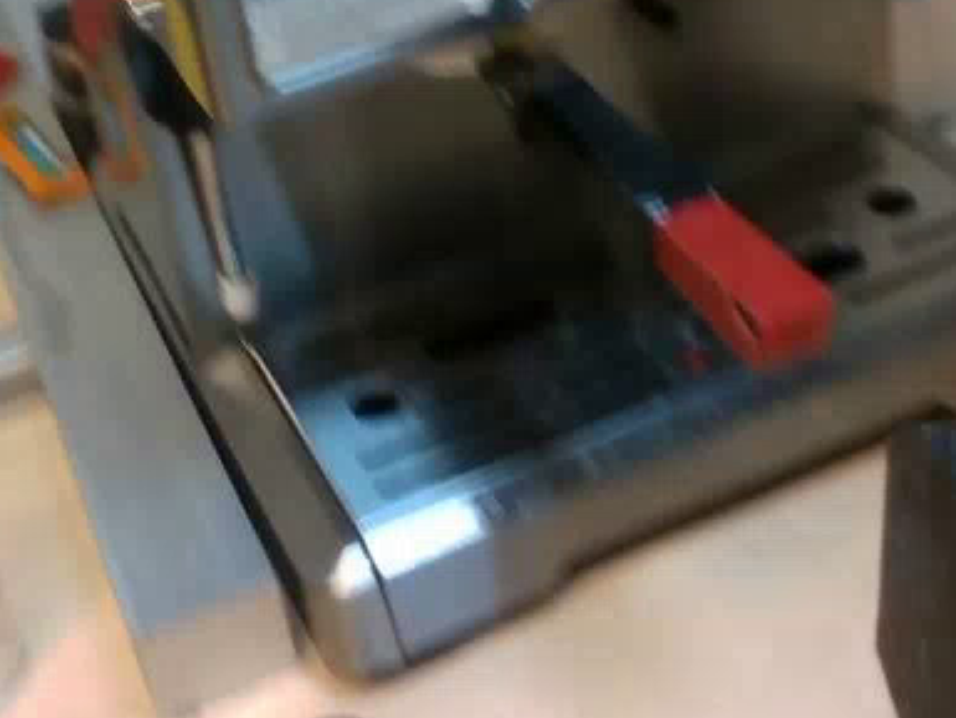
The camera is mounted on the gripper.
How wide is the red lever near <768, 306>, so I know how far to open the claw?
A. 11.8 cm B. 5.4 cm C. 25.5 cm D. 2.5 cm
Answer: D
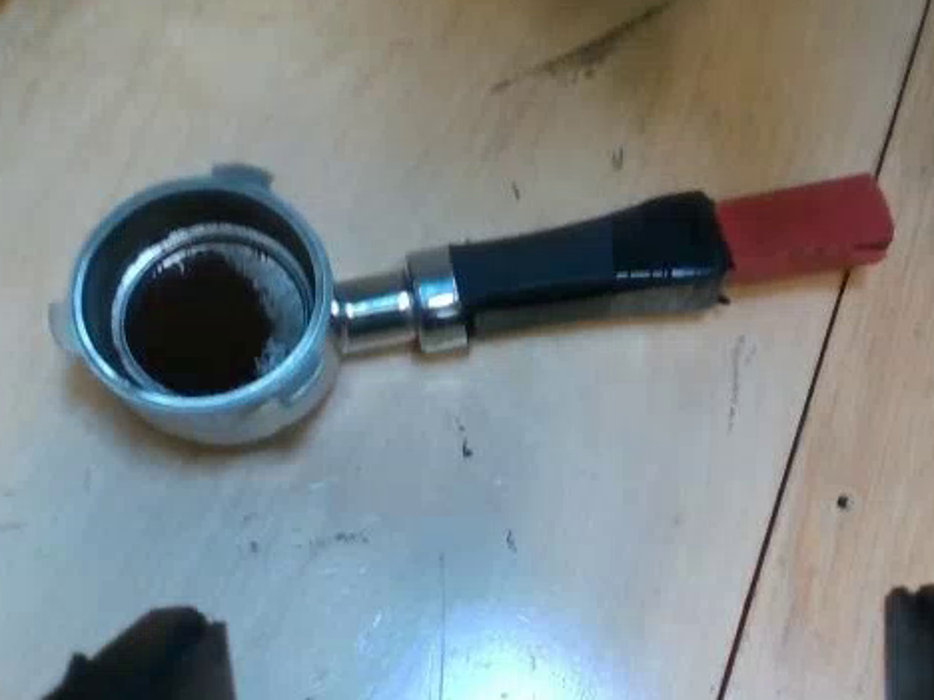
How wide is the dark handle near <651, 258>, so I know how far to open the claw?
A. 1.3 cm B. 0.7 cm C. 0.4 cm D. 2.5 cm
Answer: D
